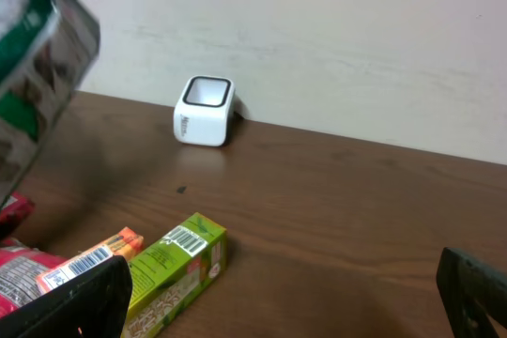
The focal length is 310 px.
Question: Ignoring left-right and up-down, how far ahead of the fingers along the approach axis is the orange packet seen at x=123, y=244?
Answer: 12.2 cm

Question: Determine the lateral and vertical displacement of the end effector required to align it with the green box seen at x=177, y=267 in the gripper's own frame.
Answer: left by 7.5 cm; down by 9.0 cm

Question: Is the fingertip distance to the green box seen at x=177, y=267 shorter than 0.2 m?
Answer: yes

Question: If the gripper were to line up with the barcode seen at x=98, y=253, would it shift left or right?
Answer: left

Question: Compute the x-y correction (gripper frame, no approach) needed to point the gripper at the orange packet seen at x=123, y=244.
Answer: left by 12.4 cm; down by 8.5 cm

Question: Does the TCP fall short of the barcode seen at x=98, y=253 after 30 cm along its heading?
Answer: no

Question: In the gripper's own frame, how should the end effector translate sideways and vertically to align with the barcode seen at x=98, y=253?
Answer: left by 13.6 cm; down by 8.3 cm

